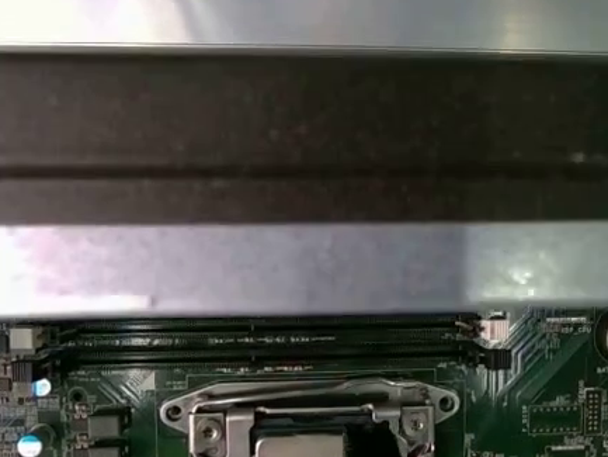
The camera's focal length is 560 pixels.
[request] What's the distance from my viewpoint to the case wall seen at [343, 139]? A rough figure will do.
[reply] Roughly 40 millimeters from the viewpoint.
[request] How far is the point at [97, 99] from where the picture was taken? A rough figure will do.
[reply] Depth: 40 millimeters.
[request] Check: the point at [362, 356] nearer than 400 millimeters to camera?
[reply] Yes.
[request] Under 100 millimeters from the camera, the socket seen at [316, 423]?
[reply] No.
[request] What depth does the camera see the point at [506, 26] at? A rough figure will do.
[reply] It's 230 millimeters away.
